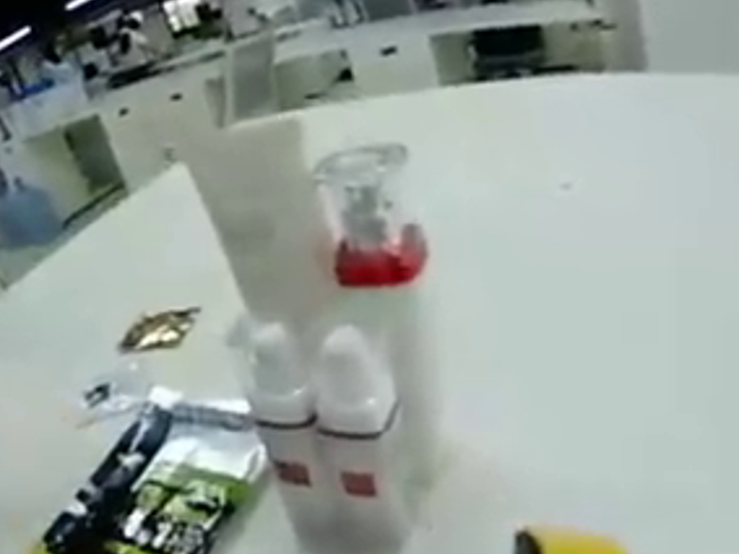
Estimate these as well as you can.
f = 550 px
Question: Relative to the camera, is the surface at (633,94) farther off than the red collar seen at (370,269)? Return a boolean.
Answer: True

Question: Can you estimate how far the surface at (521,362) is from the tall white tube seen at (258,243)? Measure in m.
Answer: Straight line: 0.195 metres.

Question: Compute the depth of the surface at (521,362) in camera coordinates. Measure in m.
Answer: Close to 0.343 metres.

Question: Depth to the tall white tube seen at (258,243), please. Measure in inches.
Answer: Around 9.4 inches.

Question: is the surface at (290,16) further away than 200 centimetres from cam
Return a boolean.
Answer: True

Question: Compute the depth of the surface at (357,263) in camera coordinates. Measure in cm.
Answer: 22.5 centimetres or so.

